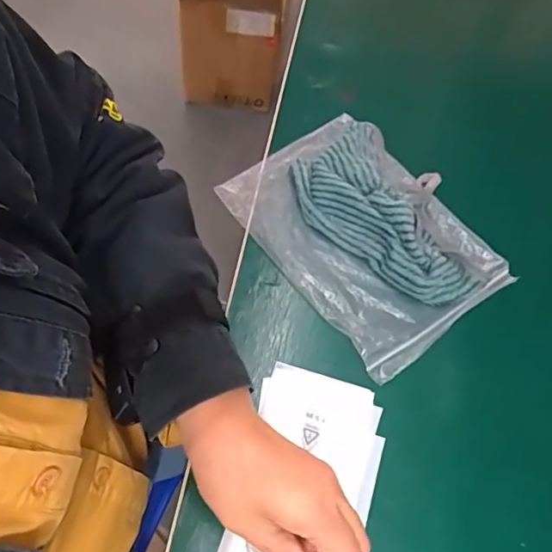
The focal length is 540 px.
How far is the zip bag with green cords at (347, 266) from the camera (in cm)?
42.9
